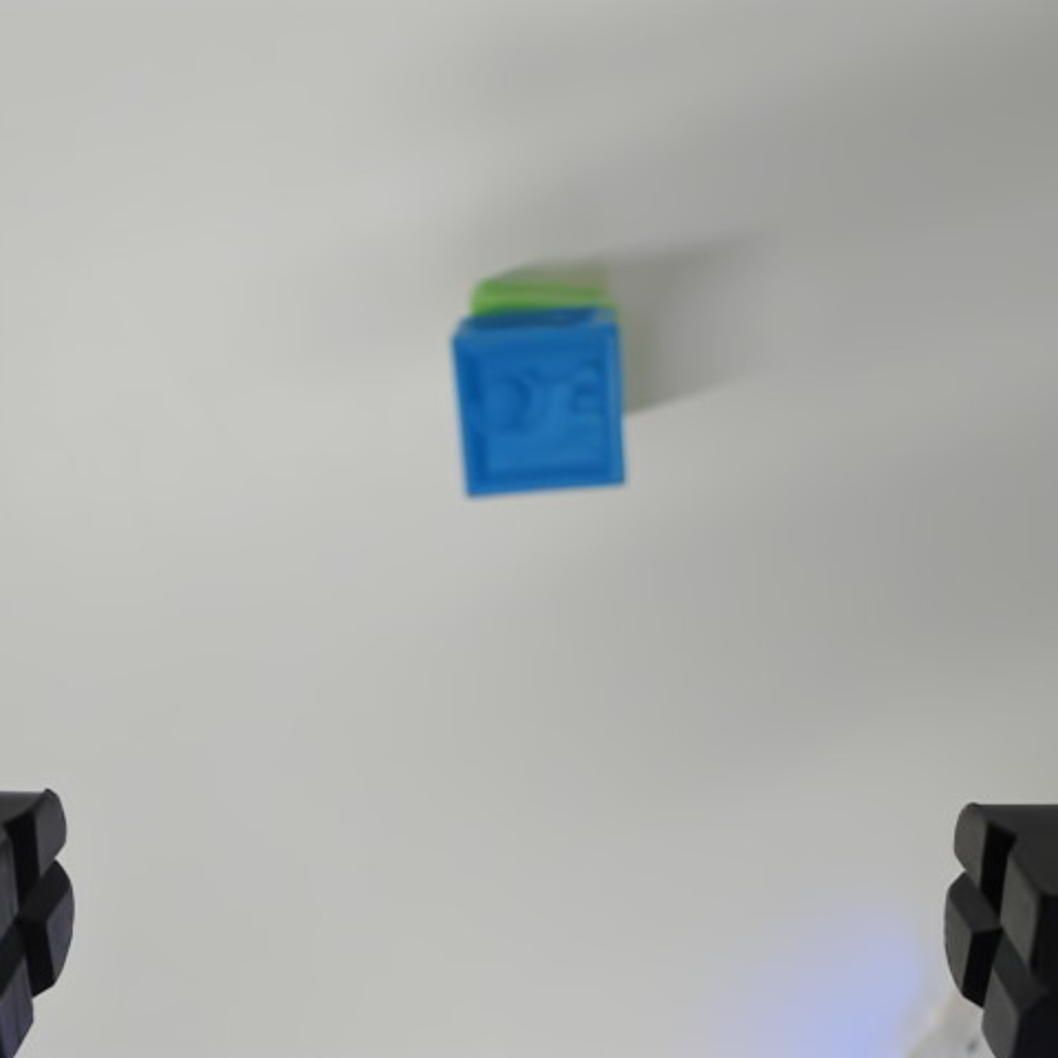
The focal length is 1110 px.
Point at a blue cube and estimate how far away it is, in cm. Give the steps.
Pixel: (538, 373)
Opposite edges: (458, 407), (621, 393)
Apparent size = sqrt((621 - 458)**2 + (407 - 393)**2) = 164 px
Physical size ~ 5.3 cm
Distance = focal length * physical size / apparent size = 1110 * 5.3 / 164 = 35.9 cm
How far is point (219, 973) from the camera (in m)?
0.549
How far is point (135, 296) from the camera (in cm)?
45.5
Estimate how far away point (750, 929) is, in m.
0.539
